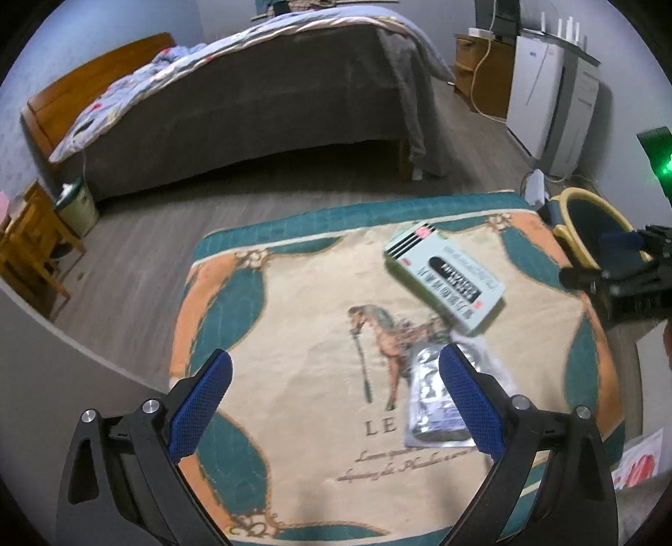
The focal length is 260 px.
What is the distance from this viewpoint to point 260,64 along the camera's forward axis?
52.1cm

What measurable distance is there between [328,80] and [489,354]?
0.679 m

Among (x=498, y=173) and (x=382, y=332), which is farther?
(x=498, y=173)

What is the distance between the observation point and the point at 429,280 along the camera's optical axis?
0.810 feet

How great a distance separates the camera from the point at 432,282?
24.5 cm

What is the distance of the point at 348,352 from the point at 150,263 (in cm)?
77.2

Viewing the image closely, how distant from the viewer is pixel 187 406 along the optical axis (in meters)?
0.067

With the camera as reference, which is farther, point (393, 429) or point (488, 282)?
point (488, 282)

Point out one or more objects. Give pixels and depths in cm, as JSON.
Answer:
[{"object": "horse-print desk", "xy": [293, 294], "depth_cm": 28.0}]

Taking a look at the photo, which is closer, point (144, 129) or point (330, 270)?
point (330, 270)

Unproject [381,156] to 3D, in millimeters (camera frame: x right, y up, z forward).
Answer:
(162, 416, 852)

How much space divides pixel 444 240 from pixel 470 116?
1.323 meters

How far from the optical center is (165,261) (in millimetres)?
685

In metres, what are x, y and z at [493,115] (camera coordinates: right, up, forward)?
(0.928, 0.940, 1.129)

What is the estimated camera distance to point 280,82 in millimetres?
555

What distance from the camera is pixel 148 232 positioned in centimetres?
79.1

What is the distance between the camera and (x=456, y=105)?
4.041ft

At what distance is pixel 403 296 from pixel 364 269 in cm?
5.4
